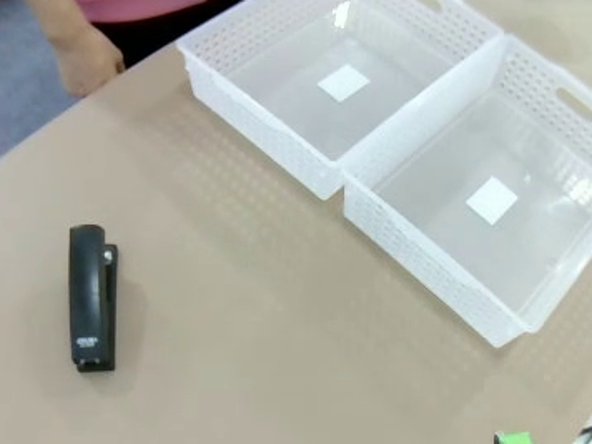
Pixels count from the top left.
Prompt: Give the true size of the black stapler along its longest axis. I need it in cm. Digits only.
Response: 11.9

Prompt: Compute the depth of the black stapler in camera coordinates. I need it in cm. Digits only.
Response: 47.9

